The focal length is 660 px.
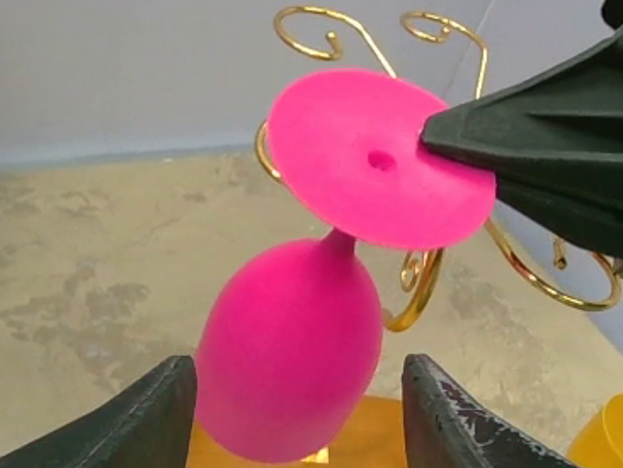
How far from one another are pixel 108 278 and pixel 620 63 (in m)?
0.51

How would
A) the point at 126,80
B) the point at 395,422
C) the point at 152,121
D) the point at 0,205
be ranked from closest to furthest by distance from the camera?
the point at 395,422
the point at 0,205
the point at 126,80
the point at 152,121

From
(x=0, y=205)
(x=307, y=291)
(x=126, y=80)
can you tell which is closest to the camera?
(x=307, y=291)

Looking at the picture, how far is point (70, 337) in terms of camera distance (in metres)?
0.56

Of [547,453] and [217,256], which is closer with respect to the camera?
[547,453]

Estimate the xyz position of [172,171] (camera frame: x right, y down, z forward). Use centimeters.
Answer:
(-15.9, -7.2, 77.0)

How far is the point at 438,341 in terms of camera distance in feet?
2.29

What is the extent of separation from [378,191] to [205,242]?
51.9 centimetres

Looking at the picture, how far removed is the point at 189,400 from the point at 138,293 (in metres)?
0.50

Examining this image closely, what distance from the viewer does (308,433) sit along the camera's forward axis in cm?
28.1

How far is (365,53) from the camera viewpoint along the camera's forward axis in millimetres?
871

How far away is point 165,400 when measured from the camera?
0.12m

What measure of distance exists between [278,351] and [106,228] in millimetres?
458

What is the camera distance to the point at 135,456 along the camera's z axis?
3.93 inches

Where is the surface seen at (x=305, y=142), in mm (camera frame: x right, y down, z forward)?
(-2, -28, 203)

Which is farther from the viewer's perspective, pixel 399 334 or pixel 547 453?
pixel 399 334

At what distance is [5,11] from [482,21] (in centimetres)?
62.7

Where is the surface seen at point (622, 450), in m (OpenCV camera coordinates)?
(0.239, 0.166, 0.492)

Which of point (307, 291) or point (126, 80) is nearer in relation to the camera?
point (307, 291)

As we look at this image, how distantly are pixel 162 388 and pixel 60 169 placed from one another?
64.8cm

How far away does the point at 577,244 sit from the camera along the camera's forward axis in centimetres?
22.9

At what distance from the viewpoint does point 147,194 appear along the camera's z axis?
72.6 cm

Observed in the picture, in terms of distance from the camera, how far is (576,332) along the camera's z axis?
0.78 metres
